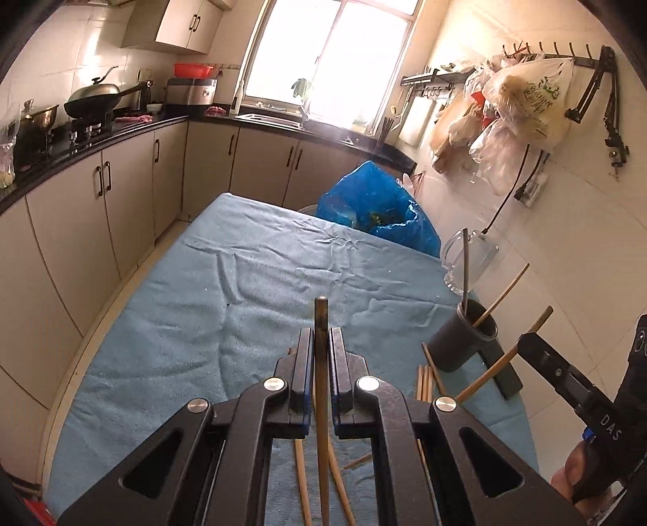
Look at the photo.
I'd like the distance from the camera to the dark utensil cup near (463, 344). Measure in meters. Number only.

0.317

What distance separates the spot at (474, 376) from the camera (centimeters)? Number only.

35.9

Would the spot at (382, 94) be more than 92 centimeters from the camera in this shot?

yes

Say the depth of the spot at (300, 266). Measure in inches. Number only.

17.6

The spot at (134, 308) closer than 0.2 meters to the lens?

no

